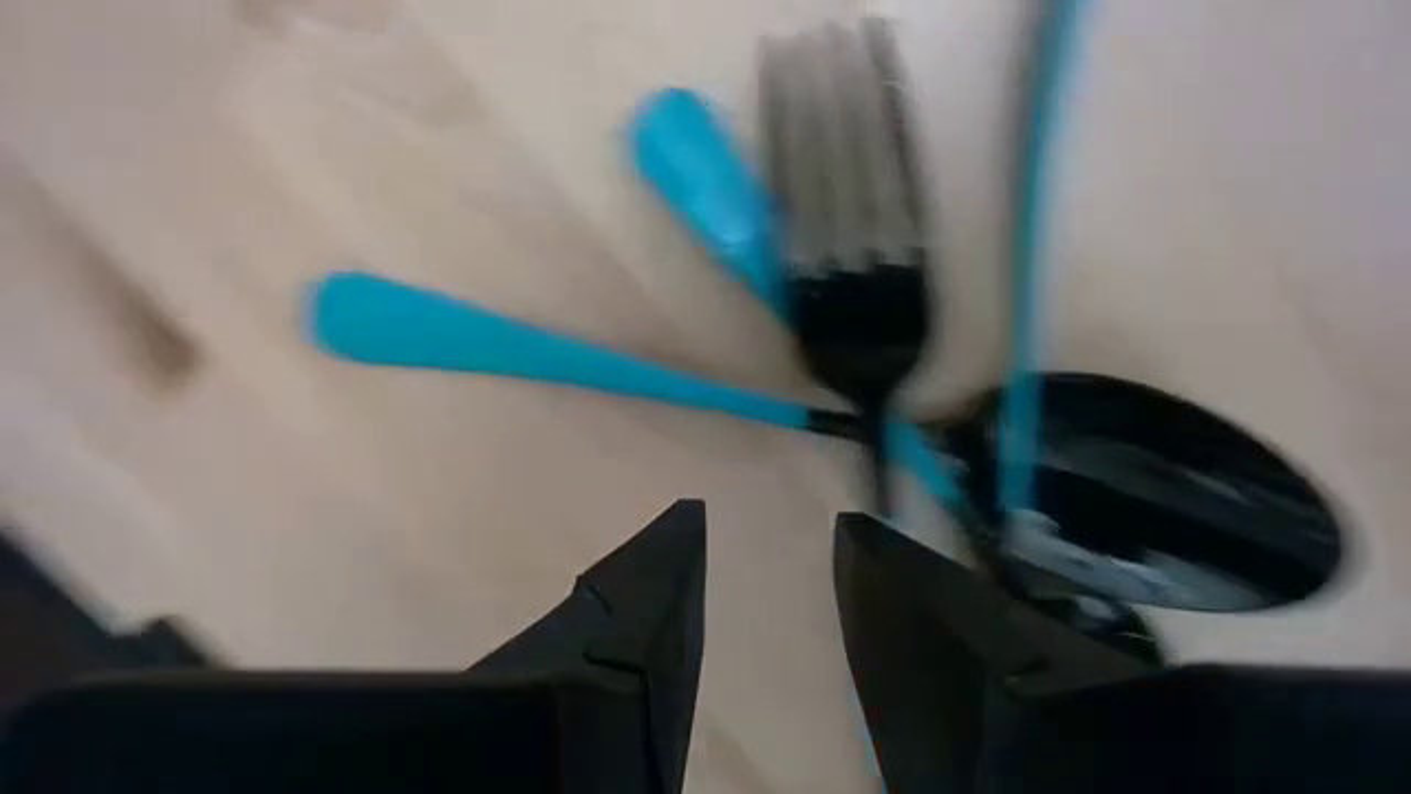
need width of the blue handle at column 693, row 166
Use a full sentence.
The real-world width of the blue handle at column 693, row 166 is close to 16 mm.

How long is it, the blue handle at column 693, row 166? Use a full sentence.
The object referred to as the blue handle at column 693, row 166 is roughly 46 mm long.

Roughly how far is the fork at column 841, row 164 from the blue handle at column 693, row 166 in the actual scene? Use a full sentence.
The distance of the fork at column 841, row 164 from the blue handle at column 693, row 166 is about 27 mm.

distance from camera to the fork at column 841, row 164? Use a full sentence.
The depth at the fork at column 841, row 164 is 129 mm.

